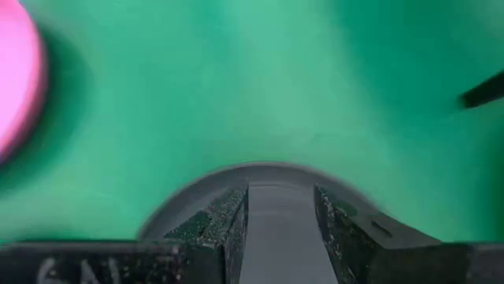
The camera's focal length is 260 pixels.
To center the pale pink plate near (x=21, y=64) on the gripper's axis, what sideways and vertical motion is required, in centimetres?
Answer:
Roughly 21.0 cm to the left and 4.3 cm up.
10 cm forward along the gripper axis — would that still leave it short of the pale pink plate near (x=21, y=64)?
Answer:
yes
